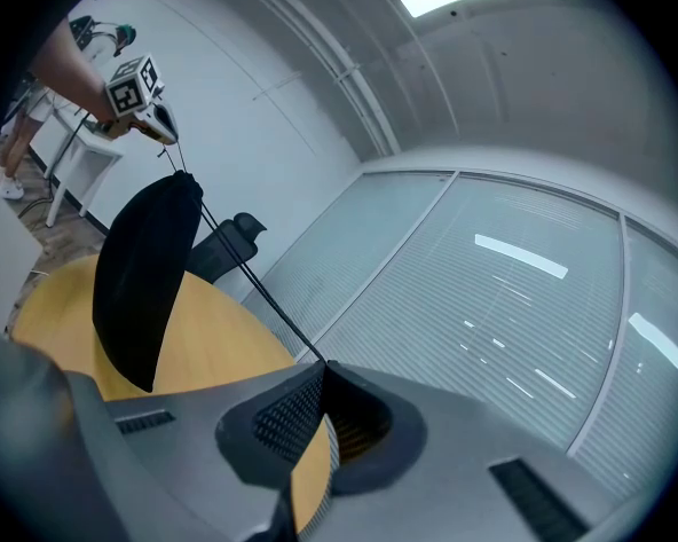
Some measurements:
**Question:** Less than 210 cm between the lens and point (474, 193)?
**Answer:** Yes.

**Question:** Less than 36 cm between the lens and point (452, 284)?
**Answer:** No.

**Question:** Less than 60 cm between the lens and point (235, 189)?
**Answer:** No.

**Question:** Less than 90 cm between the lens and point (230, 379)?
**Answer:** Yes.

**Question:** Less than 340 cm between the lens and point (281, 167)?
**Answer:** Yes.

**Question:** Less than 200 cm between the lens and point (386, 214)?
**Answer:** Yes.

